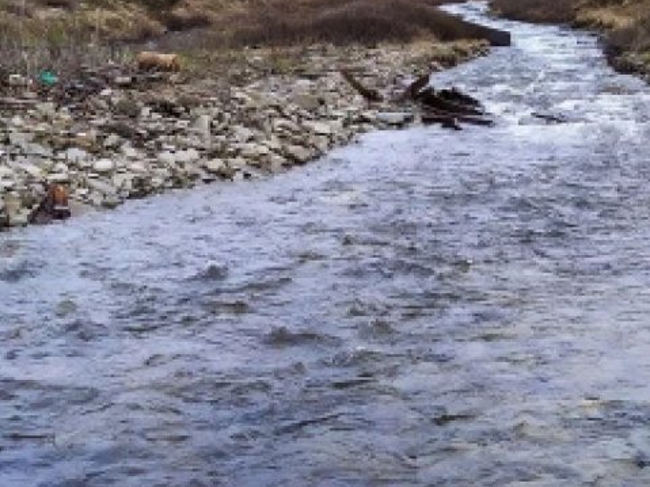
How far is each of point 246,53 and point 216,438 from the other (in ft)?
74.7

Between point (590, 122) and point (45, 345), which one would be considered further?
point (590, 122)

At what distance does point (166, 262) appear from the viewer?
11042mm

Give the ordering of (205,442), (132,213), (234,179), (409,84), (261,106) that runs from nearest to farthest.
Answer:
(205,442) → (132,213) → (234,179) → (261,106) → (409,84)

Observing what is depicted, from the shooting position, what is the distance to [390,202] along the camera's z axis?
561 inches

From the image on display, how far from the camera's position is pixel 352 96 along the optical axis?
23.9m

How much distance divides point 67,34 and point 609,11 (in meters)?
28.8

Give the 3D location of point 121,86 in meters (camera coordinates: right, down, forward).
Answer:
(-3.91, -3.02, 19.40)

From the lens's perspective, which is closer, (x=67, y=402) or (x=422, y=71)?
(x=67, y=402)

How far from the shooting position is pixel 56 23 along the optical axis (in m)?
30.4

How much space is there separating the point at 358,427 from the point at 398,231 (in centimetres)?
588

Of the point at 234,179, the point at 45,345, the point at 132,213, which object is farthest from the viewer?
the point at 234,179

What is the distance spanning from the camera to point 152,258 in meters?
11.2

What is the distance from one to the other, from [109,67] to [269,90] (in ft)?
11.7

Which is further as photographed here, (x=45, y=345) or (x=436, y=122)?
(x=436, y=122)

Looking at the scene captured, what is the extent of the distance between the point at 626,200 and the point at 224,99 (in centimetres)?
874

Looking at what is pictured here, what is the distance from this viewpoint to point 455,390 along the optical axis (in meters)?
7.48

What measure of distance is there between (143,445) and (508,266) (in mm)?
5499

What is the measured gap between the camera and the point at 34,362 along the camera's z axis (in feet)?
26.4

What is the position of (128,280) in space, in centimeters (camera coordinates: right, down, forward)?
(-202, 38, 1038)

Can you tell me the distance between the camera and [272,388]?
757cm

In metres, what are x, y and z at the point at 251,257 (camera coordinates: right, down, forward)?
(-0.82, 0.15, 11.28)

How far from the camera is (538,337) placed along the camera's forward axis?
859 centimetres
